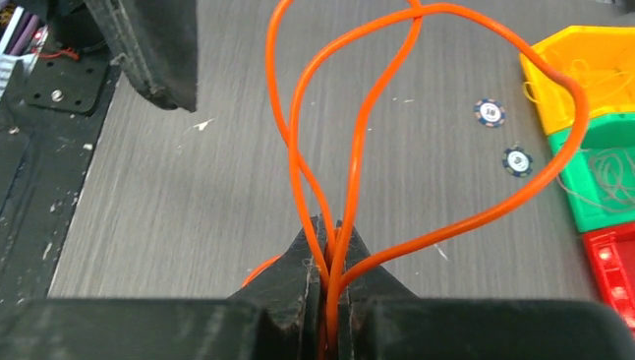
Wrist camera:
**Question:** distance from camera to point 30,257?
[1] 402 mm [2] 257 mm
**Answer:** 1

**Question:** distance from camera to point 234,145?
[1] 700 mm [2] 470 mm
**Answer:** 2

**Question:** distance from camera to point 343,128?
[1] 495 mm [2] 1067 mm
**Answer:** 1

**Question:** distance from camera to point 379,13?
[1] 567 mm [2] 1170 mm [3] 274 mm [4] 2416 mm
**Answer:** 1

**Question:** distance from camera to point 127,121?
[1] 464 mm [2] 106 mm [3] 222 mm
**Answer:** 1

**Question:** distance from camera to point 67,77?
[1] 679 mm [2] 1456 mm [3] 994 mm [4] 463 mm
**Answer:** 4

